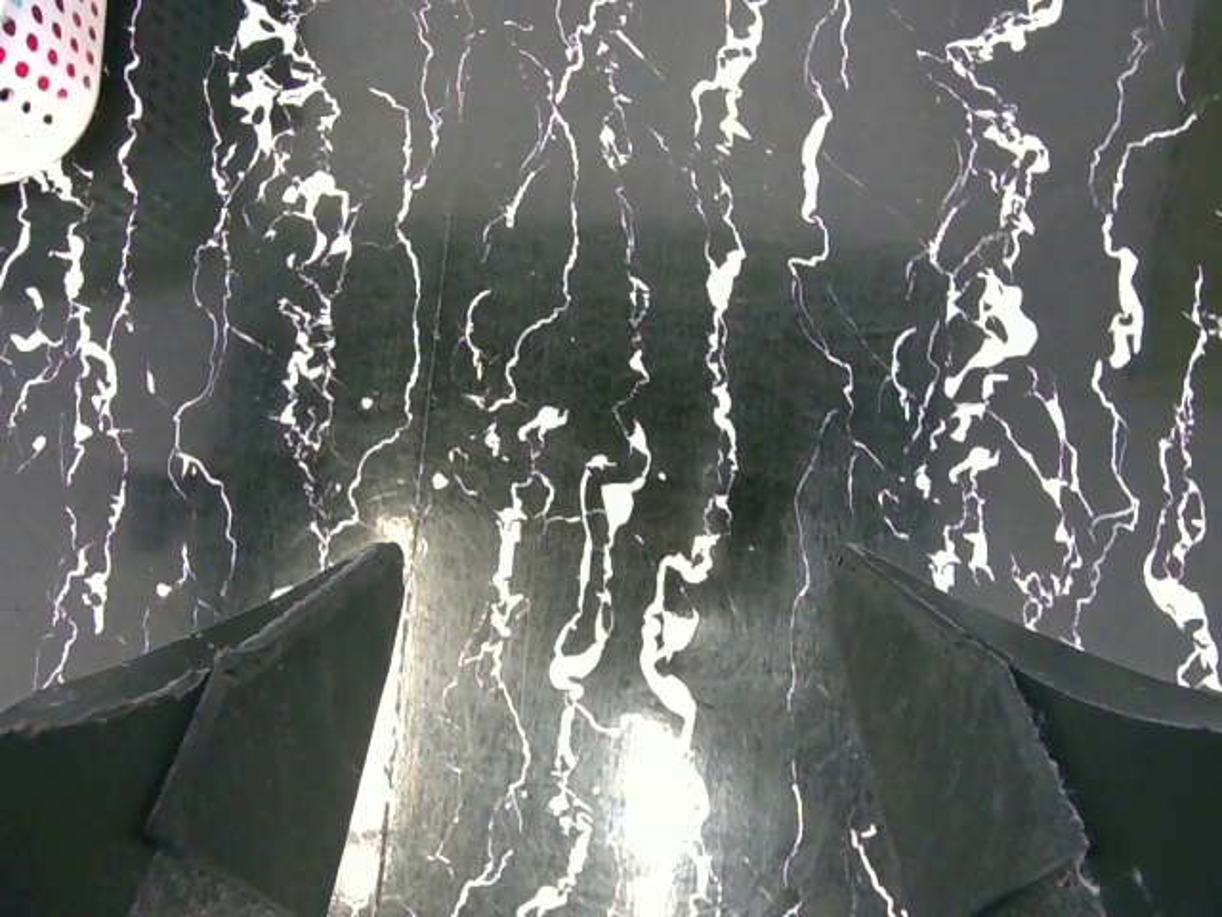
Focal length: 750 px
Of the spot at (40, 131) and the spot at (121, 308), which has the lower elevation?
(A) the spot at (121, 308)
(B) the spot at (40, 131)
A

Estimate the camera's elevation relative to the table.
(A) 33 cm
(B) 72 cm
A

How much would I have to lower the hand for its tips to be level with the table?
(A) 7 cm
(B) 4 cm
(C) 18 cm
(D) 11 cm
C

